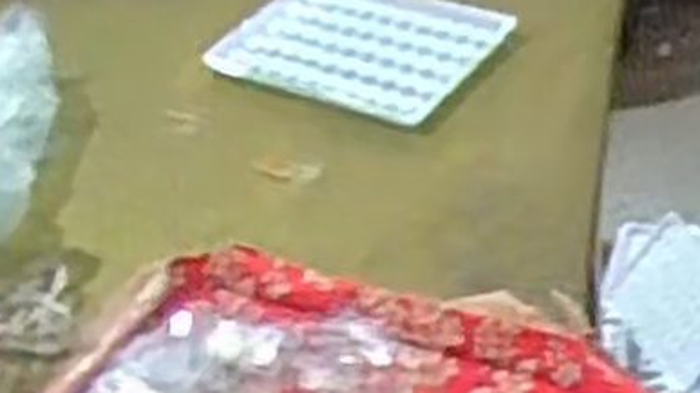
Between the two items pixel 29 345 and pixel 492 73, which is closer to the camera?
pixel 29 345

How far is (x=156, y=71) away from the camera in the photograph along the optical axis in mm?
722

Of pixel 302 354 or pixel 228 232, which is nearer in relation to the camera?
pixel 302 354

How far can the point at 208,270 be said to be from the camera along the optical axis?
55.6 centimetres

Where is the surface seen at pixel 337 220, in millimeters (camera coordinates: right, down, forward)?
(-5, 10, 606)

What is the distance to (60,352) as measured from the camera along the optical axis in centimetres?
54.4

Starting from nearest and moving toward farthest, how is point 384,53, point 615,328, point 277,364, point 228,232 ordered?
1. point 277,364
2. point 228,232
3. point 384,53
4. point 615,328

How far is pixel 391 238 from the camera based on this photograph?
0.603 meters

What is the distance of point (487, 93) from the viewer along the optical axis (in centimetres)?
66.4

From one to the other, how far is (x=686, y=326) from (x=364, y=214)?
1.825 ft

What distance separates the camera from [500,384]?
0.487 m

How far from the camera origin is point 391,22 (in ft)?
2.324

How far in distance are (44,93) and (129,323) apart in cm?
17.8

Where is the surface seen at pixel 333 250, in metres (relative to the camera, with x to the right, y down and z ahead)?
(-0.007, 0.023, 0.609)

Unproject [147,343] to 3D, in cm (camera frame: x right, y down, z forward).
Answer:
(-7.4, 5.4, 52.7)

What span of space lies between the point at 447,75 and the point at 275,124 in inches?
3.29

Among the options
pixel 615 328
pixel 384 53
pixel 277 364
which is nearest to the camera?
pixel 277 364

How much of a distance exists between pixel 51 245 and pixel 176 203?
0.056 m

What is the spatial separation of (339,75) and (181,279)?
171 mm

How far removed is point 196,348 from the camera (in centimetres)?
52.1

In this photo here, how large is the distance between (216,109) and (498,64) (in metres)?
0.137

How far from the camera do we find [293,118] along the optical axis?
2.190 ft

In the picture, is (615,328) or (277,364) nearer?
(277,364)
